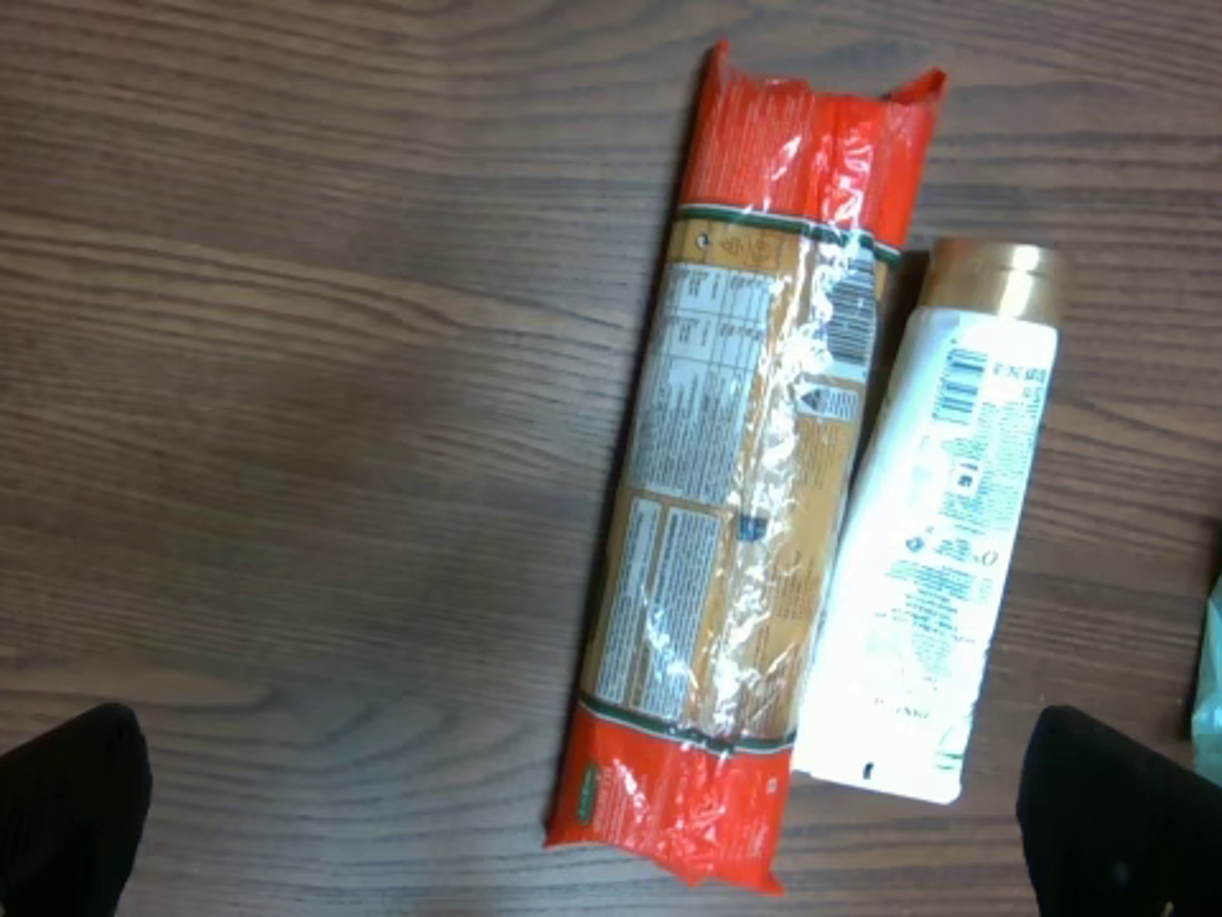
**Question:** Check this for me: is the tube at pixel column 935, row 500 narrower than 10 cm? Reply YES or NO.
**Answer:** YES.

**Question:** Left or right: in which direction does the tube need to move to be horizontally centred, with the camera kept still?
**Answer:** left

